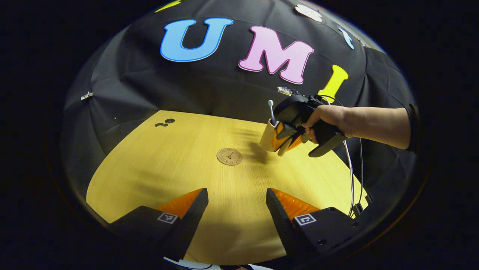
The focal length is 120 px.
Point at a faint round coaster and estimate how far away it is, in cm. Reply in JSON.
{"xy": [230, 158], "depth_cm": 40.0}
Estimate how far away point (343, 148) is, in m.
0.717
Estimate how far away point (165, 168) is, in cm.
29.6
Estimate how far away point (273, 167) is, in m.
0.398
